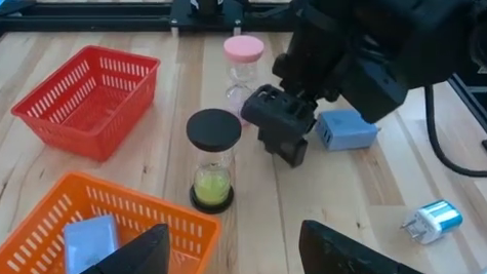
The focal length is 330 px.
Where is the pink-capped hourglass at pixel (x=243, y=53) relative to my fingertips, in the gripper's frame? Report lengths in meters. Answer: Right: 0.026m; up: 0.061m; forward: 0.283m.
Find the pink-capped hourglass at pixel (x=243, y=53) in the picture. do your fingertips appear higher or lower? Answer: Lower.
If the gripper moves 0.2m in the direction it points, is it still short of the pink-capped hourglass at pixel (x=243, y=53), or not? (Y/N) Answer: Y.
